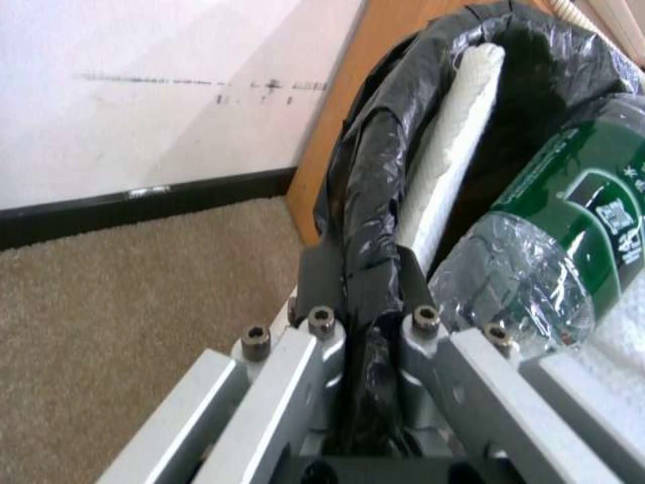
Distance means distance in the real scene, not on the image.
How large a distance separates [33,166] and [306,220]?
40.4cm

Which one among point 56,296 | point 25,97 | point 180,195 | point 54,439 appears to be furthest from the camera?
point 180,195

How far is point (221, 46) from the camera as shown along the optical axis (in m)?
0.39

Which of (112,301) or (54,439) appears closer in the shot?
(54,439)

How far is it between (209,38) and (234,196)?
24.5 cm

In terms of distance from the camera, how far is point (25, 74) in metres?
0.31

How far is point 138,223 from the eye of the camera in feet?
1.65

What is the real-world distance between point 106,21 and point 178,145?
0.15 m

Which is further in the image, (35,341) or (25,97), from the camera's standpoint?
(35,341)

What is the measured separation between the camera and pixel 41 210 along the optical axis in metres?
0.40

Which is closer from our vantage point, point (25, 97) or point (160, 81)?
point (25, 97)

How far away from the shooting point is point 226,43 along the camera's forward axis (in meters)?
0.39

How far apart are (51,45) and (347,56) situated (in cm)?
35.9

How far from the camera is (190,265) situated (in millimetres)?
517

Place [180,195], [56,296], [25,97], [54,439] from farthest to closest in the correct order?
1. [180,195]
2. [56,296]
3. [54,439]
4. [25,97]

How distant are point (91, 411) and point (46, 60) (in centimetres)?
29.0

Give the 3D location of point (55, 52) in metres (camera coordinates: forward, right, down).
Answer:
(0.308, -0.251, -0.131)

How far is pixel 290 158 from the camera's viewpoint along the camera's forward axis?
61.7 centimetres

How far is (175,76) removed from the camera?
1.259ft

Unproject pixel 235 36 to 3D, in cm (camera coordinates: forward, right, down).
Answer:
(39.3, -10.4, -18.2)

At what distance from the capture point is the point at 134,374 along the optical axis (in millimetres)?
421

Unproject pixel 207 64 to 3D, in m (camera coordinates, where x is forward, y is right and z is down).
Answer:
(0.397, -0.138, -0.158)

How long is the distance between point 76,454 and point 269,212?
0.40 m
